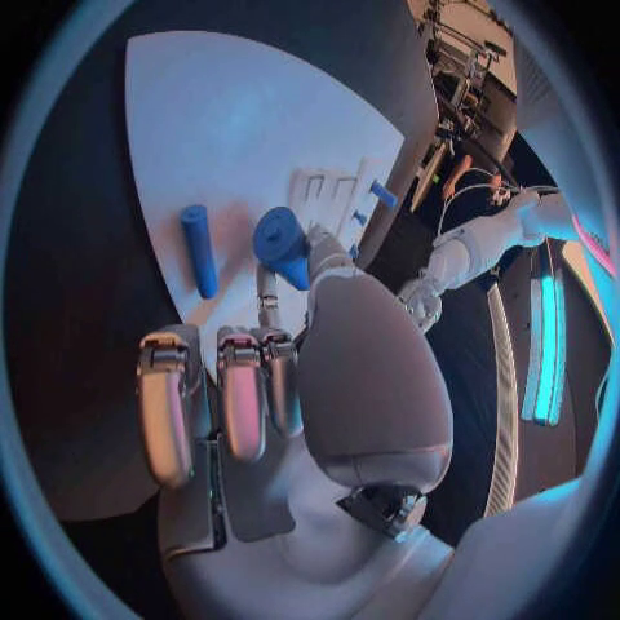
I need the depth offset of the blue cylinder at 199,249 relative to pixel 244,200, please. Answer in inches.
Just about -0.9 inches.
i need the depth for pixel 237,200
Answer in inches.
Somewhere near 4.0 inches.
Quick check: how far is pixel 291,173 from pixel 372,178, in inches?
approx 6.6 inches
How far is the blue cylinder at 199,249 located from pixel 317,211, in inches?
About 4.4 inches.
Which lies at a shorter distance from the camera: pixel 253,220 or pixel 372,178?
That would be pixel 253,220.
